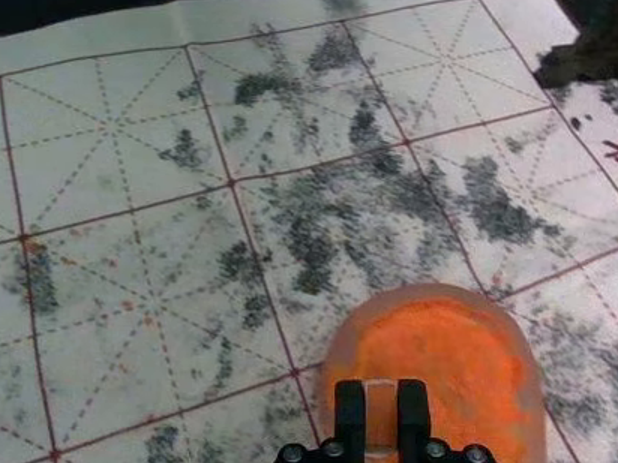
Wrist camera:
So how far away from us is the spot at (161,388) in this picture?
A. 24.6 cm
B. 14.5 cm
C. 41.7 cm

A

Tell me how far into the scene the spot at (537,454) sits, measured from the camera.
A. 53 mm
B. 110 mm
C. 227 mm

C

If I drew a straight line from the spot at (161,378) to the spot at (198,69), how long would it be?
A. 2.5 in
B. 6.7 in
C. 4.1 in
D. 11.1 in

B

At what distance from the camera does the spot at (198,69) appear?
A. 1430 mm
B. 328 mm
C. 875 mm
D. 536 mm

B

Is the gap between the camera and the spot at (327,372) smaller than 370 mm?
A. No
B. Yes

B

